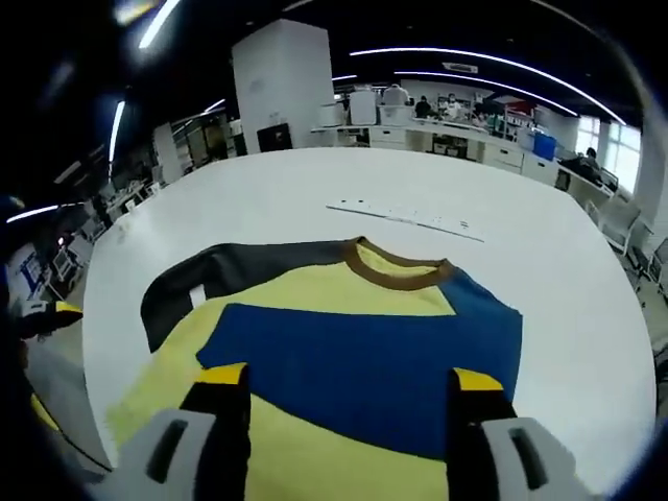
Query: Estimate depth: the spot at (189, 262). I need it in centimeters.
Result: Roughly 29.1cm.
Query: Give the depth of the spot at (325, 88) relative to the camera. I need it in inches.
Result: Roughly 93.5in.
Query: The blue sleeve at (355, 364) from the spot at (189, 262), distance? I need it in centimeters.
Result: Roughly 29.7cm.
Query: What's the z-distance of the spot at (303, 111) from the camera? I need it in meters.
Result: Roughly 2.283m.
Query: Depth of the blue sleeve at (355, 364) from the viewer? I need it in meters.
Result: Roughly 0.172m.
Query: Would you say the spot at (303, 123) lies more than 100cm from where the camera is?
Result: Yes.
